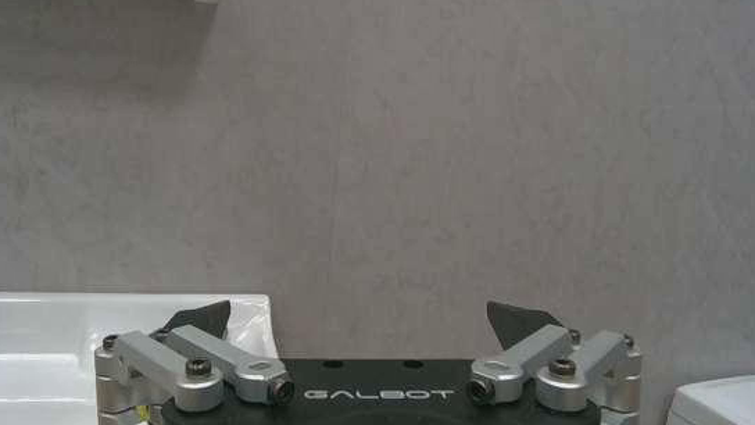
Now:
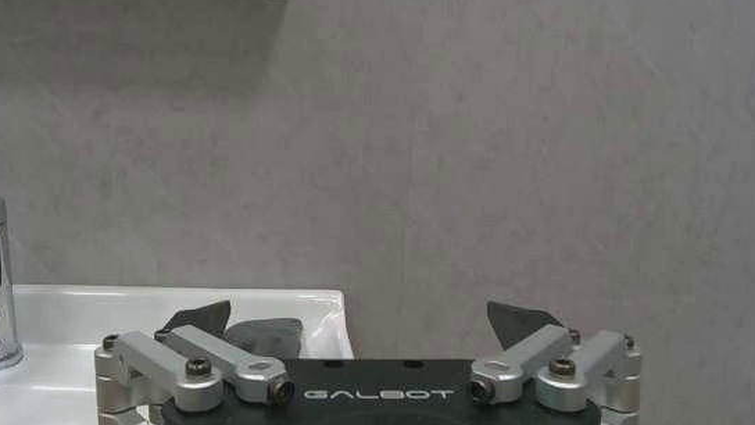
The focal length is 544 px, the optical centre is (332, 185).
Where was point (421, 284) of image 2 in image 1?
[346, 288]
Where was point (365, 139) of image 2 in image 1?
[293, 144]
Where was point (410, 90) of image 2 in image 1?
[337, 98]
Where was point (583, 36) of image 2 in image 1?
[499, 53]
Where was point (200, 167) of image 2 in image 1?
[124, 169]
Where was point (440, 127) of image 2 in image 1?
[366, 134]
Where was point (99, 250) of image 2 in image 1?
[12, 254]
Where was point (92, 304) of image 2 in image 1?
[2, 312]
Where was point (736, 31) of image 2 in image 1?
[632, 54]
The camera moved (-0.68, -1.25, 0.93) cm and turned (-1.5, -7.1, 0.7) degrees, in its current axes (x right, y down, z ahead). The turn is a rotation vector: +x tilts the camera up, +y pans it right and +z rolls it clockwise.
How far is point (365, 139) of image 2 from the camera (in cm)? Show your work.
Match in image 1: (293, 144)
Lens distortion: small
Without the rotation = (293, 144) rotated by (1.5, 7.1, -0.7) degrees = (360, 130)
Parallax in y = 130 - 139 = -9 px, too small to triangulate
Depth by eye ≈ 69.2 cm
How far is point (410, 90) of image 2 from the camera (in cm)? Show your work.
Match in image 1: (337, 98)
Lens distortion: small
Without the rotation = (337, 98) rotated by (1.5, 7.1, -0.7) degrees = (404, 82)
Parallax in y = 82 - 90 = -8 px, too small to triangulate
Depth by eye ≈ 68.8 cm
